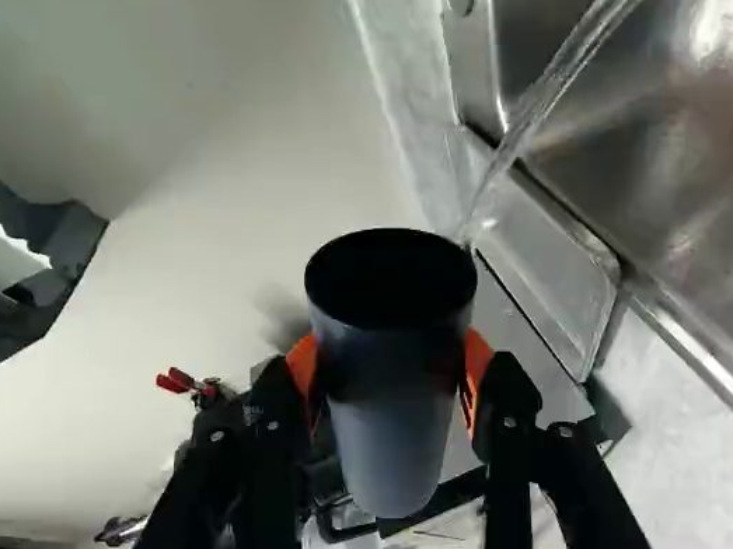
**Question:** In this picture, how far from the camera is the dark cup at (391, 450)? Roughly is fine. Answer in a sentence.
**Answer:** The camera sees the dark cup at (391, 450) at a depth of 16 cm.

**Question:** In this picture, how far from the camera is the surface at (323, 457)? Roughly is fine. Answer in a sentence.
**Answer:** The camera sees the surface at (323, 457) at a depth of 61 cm.

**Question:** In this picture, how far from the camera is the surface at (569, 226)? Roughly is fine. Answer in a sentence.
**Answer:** The camera sees the surface at (569, 226) at a depth of 28 cm.

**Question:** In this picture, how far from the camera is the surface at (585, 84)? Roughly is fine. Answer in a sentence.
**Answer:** The camera sees the surface at (585, 84) at a depth of 34 cm.

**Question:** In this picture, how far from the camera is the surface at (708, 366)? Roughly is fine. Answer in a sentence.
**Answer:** The camera sees the surface at (708, 366) at a depth of 22 cm.

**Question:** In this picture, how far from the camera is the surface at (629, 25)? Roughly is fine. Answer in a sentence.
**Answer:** The camera sees the surface at (629, 25) at a depth of 31 cm.

